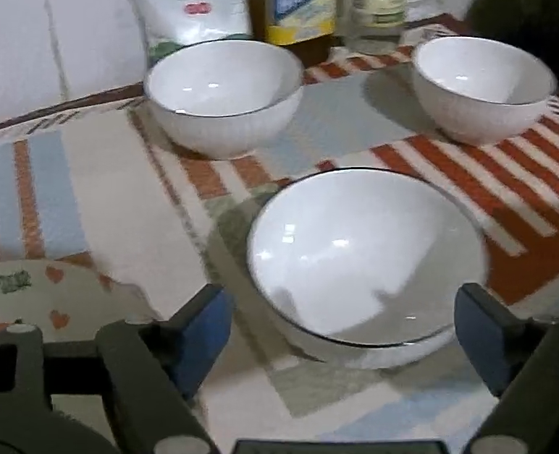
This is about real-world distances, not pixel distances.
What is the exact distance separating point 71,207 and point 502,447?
365 mm

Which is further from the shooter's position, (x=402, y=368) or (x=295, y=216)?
(x=295, y=216)

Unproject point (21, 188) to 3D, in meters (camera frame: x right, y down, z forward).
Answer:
(-0.204, -0.026, 0.390)

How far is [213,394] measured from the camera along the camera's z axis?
0.27 m

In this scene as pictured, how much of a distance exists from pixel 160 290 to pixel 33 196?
0.14 meters

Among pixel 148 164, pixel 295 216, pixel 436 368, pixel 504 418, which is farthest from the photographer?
pixel 148 164

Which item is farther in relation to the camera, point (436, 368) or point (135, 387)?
point (436, 368)

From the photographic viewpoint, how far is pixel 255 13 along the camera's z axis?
48.7 centimetres

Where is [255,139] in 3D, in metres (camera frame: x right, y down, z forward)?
(-0.017, -0.062, 0.382)

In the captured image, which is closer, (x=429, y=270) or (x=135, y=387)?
(x=135, y=387)

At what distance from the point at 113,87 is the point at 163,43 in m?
0.08

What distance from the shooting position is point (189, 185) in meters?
0.39

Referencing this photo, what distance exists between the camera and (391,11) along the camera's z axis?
19.81 inches

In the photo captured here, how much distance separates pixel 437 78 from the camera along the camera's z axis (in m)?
0.44

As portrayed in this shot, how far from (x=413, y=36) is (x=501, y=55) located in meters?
0.16

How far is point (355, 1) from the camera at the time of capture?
1.654 ft

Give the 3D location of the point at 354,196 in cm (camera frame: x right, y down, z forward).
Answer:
(4.3, -1.7, 30.7)

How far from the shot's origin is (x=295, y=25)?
0.48 meters

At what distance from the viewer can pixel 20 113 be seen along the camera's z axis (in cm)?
47.7

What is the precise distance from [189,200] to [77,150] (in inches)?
4.82

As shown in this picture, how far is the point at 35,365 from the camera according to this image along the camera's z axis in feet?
0.27

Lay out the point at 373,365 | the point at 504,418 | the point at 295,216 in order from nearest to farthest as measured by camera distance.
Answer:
the point at 504,418 → the point at 373,365 → the point at 295,216

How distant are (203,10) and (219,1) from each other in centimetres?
1.7
